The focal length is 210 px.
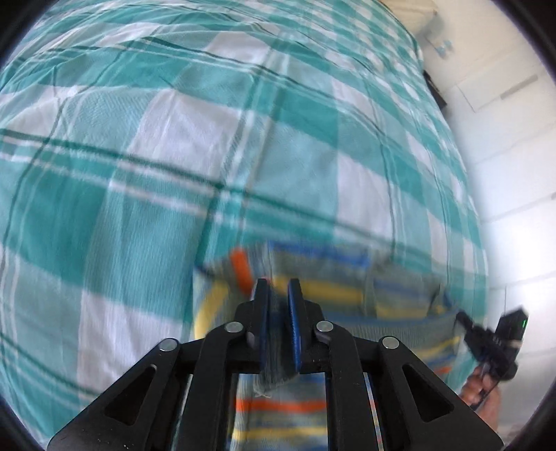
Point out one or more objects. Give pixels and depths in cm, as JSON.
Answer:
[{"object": "teal-and-white checked bedspread", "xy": [214, 145], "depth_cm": 14.9}, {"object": "small striped garment", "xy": [333, 277], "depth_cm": 15.4}]

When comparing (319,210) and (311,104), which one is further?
(311,104)

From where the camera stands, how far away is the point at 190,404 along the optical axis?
0.04m

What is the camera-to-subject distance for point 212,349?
2.46 inches

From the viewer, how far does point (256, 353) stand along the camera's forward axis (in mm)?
66

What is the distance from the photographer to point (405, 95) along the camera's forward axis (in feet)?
1.38

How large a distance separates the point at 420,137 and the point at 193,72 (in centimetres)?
44.1

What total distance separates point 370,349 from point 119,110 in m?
0.23

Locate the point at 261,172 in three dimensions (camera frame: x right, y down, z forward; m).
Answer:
(-0.011, -0.044, 0.159)

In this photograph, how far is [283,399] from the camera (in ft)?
0.37

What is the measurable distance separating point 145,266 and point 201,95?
14.8cm

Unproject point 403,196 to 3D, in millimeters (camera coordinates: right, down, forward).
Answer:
(162, -43, 234)

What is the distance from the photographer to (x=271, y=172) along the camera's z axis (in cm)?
16.3

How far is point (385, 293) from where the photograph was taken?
0.18 m

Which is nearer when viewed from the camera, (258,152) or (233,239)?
(233,239)

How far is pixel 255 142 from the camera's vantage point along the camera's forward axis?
0.535 ft

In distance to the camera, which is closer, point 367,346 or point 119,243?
point 367,346

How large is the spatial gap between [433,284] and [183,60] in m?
0.40
